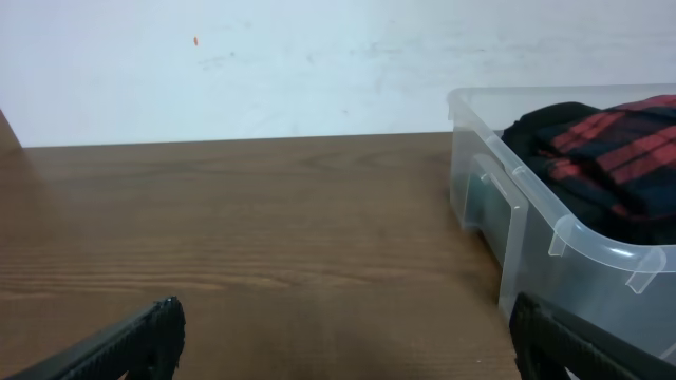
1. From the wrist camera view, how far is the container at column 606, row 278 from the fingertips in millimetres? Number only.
168
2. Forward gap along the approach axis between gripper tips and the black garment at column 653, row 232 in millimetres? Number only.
122
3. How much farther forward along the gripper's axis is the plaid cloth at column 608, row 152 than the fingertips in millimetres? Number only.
180
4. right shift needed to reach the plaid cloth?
yep
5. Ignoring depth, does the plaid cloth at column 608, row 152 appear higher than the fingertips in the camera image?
yep
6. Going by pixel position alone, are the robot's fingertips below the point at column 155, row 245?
yep
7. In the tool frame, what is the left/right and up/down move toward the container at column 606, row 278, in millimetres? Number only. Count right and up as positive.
[143, -50]
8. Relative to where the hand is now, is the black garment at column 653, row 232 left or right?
right
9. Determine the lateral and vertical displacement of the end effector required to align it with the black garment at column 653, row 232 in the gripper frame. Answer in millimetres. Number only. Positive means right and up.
[211, -53]
